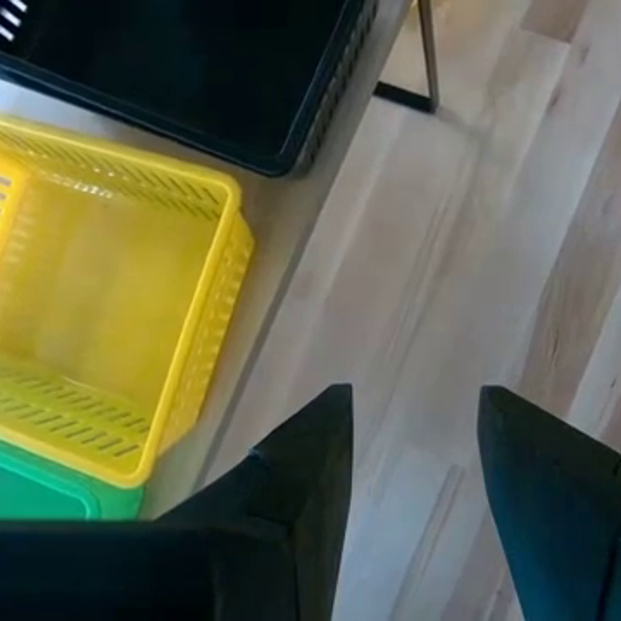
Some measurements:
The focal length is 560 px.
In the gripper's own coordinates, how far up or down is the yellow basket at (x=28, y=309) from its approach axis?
down: 1.4 in
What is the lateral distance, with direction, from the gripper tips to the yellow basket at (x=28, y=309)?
left: 7.2 in
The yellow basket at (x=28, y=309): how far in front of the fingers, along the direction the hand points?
6.4 in
